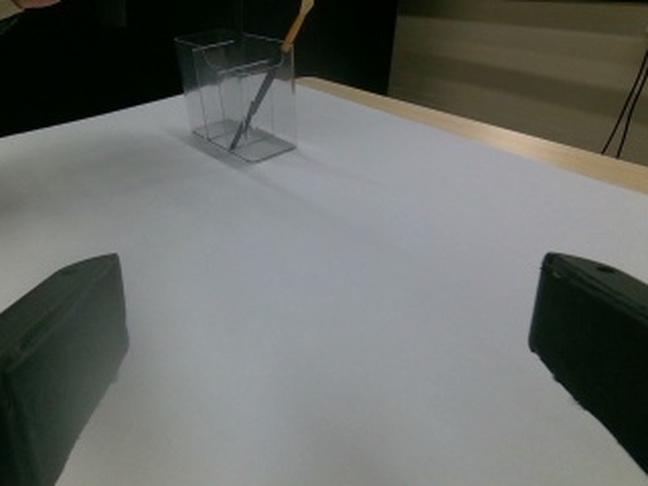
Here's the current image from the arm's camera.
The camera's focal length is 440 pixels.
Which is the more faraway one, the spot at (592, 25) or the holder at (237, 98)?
The spot at (592, 25).
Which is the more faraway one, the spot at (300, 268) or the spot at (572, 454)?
The spot at (300, 268).
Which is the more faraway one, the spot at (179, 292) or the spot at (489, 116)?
The spot at (489, 116).
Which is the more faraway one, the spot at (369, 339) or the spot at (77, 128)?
The spot at (77, 128).
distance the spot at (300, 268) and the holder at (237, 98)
18.5 centimeters.
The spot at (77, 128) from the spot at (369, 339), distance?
48.1 centimeters.
